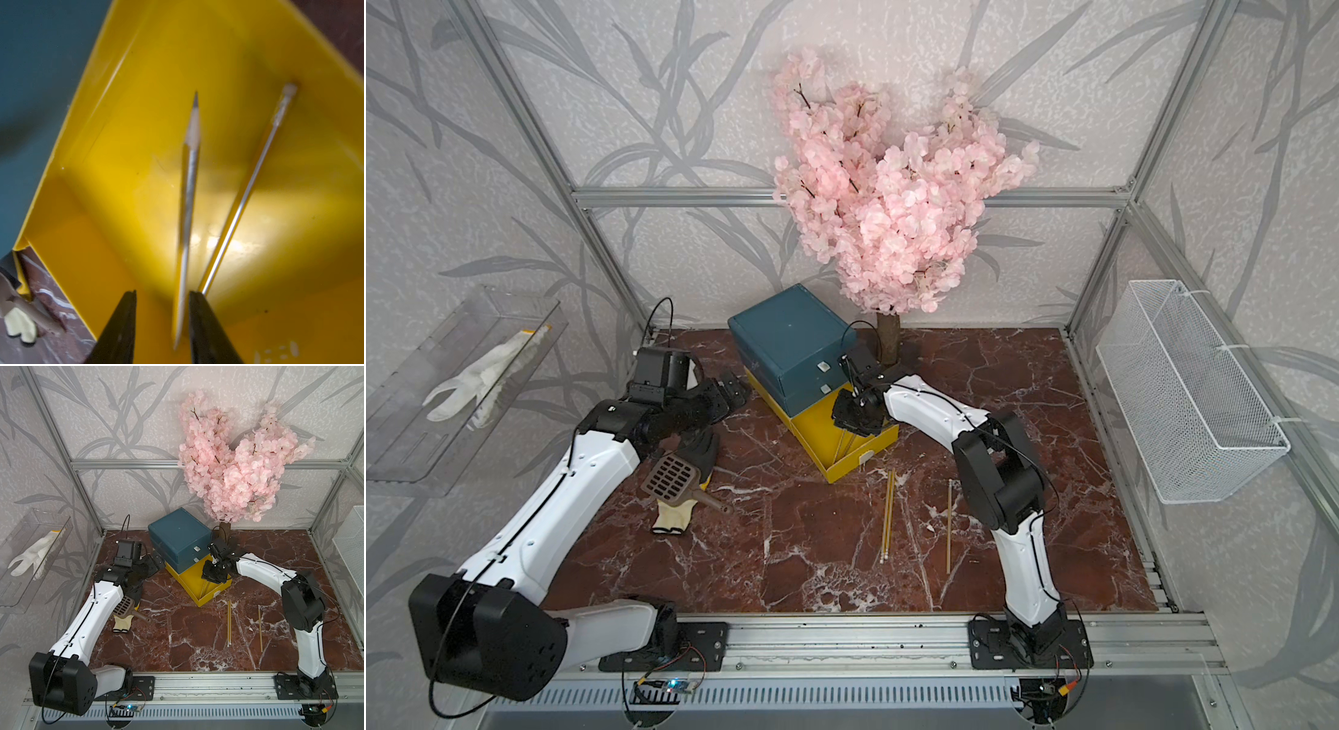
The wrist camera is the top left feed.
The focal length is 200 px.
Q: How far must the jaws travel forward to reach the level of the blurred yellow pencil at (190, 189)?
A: Estimated 6.3 centimetres.
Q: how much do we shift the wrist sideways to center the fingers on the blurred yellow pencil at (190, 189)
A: Roughly 1.8 centimetres to the right.
